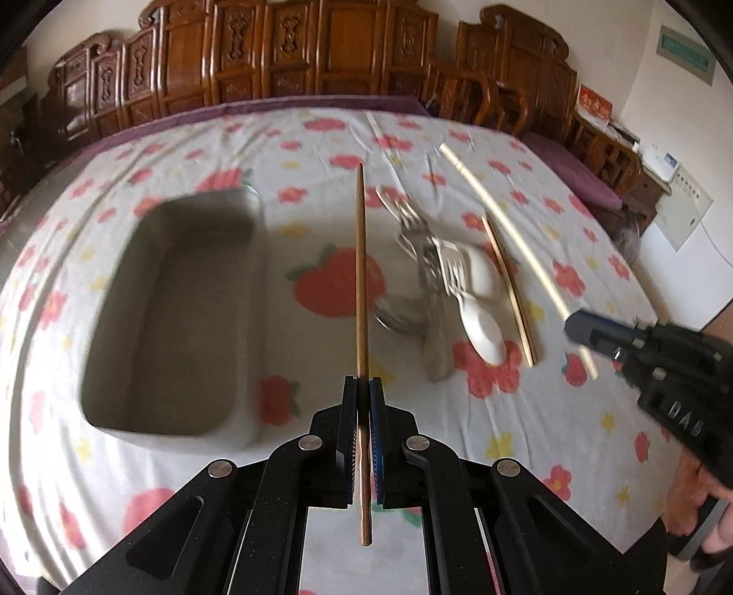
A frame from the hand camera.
Is the flowered cloth at (317,148) nearer to the camera than the oblong metal bin at (174,319), or the other way round? -> the oblong metal bin
If you stretched a string from the flowered cloth at (317,148) straight to the oblong metal bin at (174,319), how long would it be? -> ~32.0 cm
From where this photo was taken, how far away is point (574,371)? -> ~21.6 cm
For this image, determine the depth of point (529,254). -> ~30.5 cm
